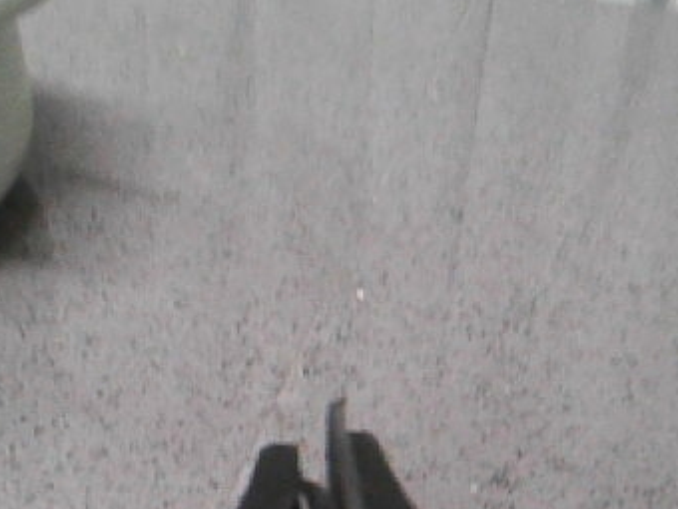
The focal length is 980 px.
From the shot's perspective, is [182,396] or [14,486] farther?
[182,396]

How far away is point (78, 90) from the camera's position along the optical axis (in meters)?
0.564

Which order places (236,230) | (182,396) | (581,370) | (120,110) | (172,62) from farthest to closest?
1. (172,62)
2. (120,110)
3. (236,230)
4. (581,370)
5. (182,396)

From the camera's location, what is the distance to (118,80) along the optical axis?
0.577m

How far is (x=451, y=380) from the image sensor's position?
1.237ft

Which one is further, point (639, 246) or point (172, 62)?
point (172, 62)

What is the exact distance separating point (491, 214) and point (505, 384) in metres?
0.124

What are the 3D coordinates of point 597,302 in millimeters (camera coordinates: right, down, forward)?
(110, 20, 424)

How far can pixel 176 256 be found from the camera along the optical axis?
0.433m

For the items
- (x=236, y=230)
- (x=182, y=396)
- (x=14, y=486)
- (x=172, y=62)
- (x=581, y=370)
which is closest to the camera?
(x=14, y=486)

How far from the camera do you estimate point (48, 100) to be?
550mm

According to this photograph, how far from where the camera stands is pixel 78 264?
42.4 cm

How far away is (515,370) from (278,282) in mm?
107

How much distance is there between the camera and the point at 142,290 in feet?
1.347

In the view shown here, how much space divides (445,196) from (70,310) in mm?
194

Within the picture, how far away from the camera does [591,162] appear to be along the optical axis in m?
0.528

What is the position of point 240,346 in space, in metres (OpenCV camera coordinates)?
(-0.039, 0.036, 0.386)

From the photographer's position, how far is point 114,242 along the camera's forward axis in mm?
438

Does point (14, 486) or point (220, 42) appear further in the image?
point (220, 42)

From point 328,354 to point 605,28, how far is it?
0.406 meters

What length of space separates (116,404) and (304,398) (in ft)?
0.224

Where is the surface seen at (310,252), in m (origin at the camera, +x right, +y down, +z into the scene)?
(-0.013, -0.001, 0.442)

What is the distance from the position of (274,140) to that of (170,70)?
0.107 m
